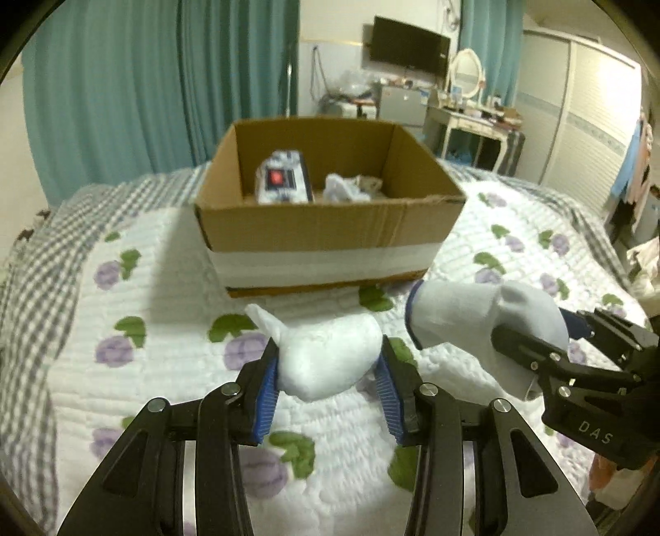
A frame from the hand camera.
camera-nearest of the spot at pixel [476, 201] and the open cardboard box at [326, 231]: The open cardboard box at [326, 231].
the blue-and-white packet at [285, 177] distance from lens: 19.5cm.
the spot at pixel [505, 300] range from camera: 12.7cm.
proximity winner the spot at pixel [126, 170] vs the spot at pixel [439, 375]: The spot at pixel [439, 375].
